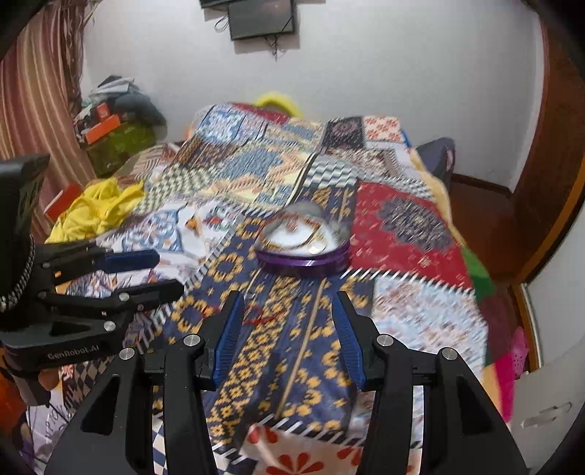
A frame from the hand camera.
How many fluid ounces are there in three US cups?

There are 24 US fluid ounces in three US cups.

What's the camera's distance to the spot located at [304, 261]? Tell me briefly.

That's 214 millimeters.

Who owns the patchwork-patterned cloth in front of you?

I can't tell who owns the cloth from a photo.

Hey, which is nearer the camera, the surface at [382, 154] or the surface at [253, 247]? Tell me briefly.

The surface at [253, 247] is nearer.

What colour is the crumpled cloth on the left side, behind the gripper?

The crumpled cloth is yellow.

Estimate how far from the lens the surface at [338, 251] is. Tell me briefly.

Estimated at 211 millimeters.

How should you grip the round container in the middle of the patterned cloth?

Gently, by its sides, keeping it level

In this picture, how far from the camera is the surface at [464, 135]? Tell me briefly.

I'd estimate 1096 millimeters.

